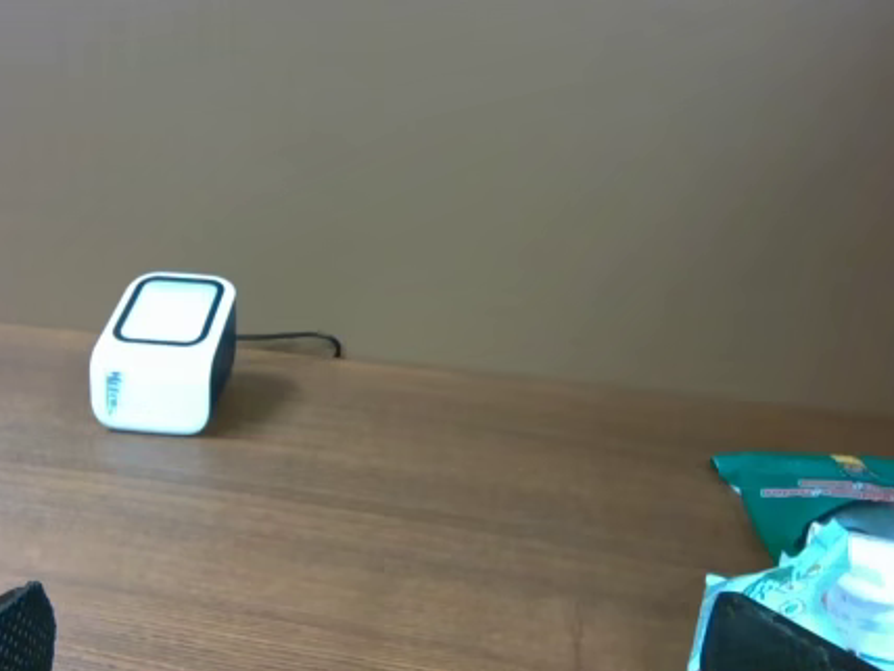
the white barcode scanner @ (163, 354) depth value = 49.2 cm
lateral correction for the white barcode scanner @ (163, 354) = Left
